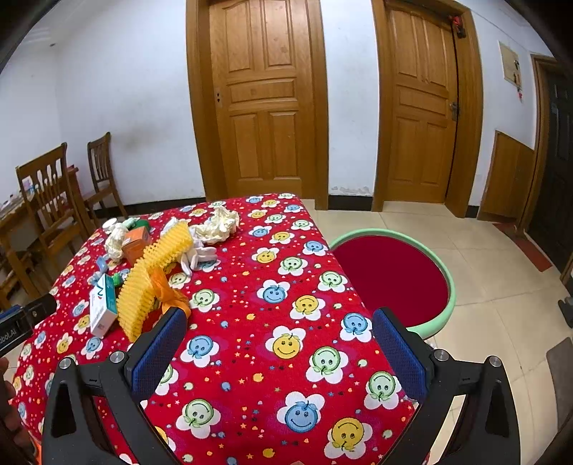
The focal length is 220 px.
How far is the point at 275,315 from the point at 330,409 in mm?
116

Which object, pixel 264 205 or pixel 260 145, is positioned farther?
pixel 260 145

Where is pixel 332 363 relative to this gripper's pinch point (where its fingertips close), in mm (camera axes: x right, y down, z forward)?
(45, 70, 47)

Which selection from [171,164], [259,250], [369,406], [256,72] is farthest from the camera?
[171,164]

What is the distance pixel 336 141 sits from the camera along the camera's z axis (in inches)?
53.73

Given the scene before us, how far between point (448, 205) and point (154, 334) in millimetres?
2312

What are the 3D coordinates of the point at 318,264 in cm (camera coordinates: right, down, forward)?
(5.0, 2.6, 29.5)

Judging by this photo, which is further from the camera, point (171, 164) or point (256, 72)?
point (171, 164)

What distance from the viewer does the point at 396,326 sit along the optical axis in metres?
0.085

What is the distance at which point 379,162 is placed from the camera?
140.4 cm

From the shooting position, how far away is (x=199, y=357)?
0.187 metres

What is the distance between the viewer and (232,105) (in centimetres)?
146.7

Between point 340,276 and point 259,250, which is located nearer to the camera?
point 340,276

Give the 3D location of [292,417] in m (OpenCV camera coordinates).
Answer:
(0.008, 0.137, 0.136)

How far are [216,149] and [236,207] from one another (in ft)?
4.658

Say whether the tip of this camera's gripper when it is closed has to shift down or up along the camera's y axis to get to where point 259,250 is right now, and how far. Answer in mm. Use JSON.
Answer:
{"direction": "up", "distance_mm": 28}

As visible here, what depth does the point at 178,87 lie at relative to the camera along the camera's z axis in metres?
1.203

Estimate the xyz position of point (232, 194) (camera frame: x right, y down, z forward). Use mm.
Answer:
(-437, -451, 1907)

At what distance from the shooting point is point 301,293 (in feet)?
0.834

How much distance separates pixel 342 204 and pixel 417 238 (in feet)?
2.045

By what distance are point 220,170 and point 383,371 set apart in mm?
1855

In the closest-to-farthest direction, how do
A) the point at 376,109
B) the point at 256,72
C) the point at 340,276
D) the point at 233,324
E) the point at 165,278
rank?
1. the point at 165,278
2. the point at 233,324
3. the point at 340,276
4. the point at 376,109
5. the point at 256,72

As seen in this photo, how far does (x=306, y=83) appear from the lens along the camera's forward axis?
130.5 centimetres

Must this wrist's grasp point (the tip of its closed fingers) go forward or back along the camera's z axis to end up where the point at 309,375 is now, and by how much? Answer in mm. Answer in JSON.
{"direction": "forward", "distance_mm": 40}

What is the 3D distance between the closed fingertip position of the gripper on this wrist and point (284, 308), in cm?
11.4

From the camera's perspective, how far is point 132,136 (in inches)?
56.31

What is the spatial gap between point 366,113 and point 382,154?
1.034 ft
